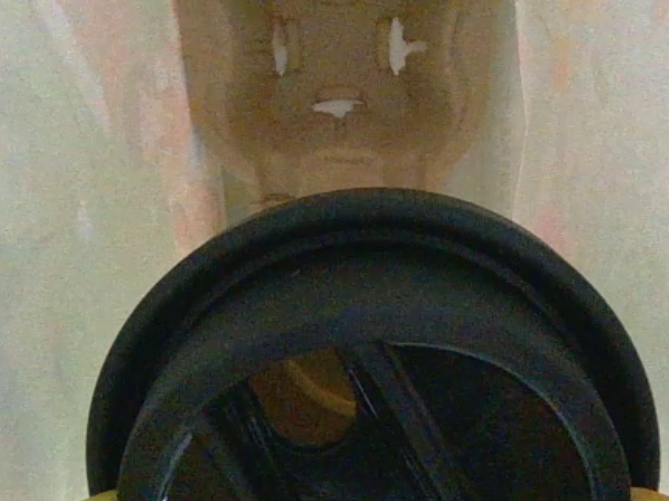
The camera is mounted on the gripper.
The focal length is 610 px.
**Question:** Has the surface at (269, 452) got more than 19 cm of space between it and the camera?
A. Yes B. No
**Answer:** B

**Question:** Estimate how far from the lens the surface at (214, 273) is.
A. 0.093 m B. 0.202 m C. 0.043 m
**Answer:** A

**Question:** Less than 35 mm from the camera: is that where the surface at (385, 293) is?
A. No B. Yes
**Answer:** A

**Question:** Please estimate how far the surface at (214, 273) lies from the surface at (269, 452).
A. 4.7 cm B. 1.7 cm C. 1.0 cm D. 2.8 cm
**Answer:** D

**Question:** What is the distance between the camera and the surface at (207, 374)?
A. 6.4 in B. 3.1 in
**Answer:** B

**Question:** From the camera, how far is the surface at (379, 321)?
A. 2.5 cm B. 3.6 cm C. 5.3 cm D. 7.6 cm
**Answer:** D

